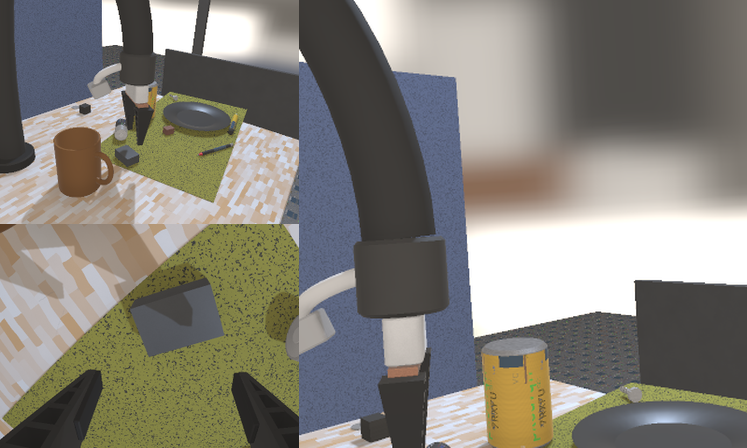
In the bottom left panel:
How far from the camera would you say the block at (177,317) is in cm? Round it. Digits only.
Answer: 15
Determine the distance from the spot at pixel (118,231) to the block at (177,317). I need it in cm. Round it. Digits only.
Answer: 7
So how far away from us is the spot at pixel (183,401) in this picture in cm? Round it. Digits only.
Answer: 20
